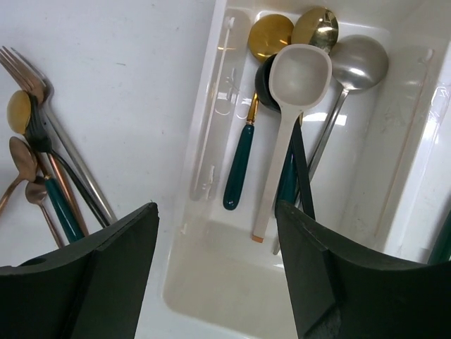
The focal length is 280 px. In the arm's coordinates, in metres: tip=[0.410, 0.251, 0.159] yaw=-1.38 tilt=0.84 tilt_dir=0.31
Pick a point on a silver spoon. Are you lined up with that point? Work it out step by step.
Silver spoon: pixel (359, 58)
Where the gripper would land, going straight down: (239, 186)
Error right in the picture ≈ 0.105 m
Error up in the picture ≈ 0.109 m
Picture right, in the arm's axes = (cos(yaw), sin(yaw)) = (cos(-1.38), sin(-1.38)) = (0.190, -0.982)
Picture up, in the arm's axes = (-sin(yaw), cos(yaw)) = (0.982, 0.190)
Move = error right · picture right + error up · picture up = 0.105 · (0.190, -0.982) + 0.109 · (0.982, 0.190) = (0.127, -0.082) m
New position = tip + move = (0.410, 0.251) + (0.127, -0.082) = (0.537, 0.169) m
Length of the move = √(0.127² + (-0.082)²) = 0.151 m
Lined up (within 0.02 m)? 0.151 ≥ 0.02, so no
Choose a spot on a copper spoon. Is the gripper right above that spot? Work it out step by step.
Copper spoon: pixel (35, 190)
Where the gripper would land, going straight down: (239, 186)
Error right in the picture ≈ -0.226 m
Error up in the picture ≈ -0.004 m
Picture right, in the arm's axes = (cos(yaw), sin(yaw)) = (cos(-1.38), sin(-1.38)) = (0.190, -0.982)
Picture up, in the arm's axes = (-sin(yaw), cos(yaw)) = (0.982, 0.190)
Move = error right · picture right + error up · picture up = -0.226 · (0.190, -0.982) + (-0.004) · (0.982, 0.190) = (-0.047, 0.221) m
New position = tip + move = (0.410, 0.251) + (-0.047, 0.221) = (0.363, 0.472) m
Length of the move = √((-0.047)² + 0.221²) = 0.226 m
Lined up (within 0.02 m)? 0.226 ≥ 0.02, so no
